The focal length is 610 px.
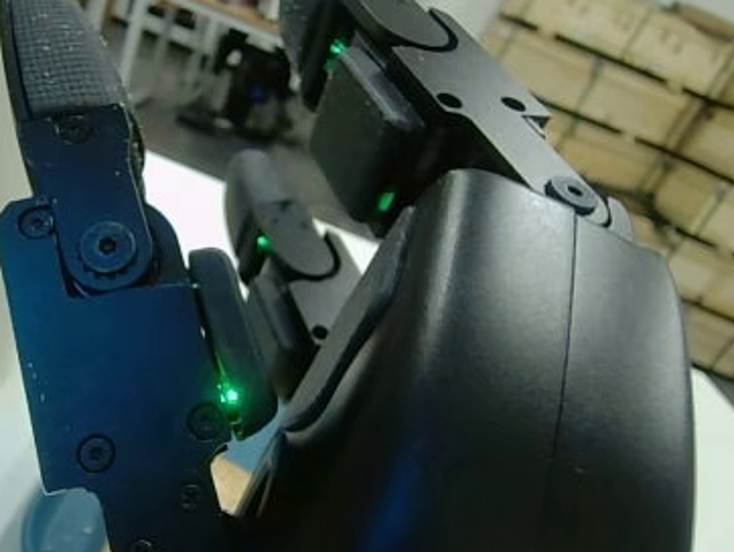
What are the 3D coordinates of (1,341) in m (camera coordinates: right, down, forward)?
(-0.146, 0.026, 0.224)

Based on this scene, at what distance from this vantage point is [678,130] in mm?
2893

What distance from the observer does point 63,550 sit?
0.20 m

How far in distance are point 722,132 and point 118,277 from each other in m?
3.02

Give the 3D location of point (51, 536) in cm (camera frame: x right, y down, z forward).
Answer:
(-11.2, 9.3, 19.8)

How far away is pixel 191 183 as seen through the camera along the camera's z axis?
0.56 meters

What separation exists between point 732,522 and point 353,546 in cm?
49.7

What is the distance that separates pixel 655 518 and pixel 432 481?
0.069 ft

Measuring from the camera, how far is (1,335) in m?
0.22

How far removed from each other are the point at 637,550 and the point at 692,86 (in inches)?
117.89

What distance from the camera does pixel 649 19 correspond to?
8.581 ft

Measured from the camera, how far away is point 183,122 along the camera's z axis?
2.75 metres

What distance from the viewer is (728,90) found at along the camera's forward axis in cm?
274.0

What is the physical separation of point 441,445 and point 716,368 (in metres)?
3.28

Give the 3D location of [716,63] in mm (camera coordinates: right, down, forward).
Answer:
(1321, -807, 2656)

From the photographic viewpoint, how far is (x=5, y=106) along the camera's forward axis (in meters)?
0.18

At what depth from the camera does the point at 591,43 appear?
2.65 m
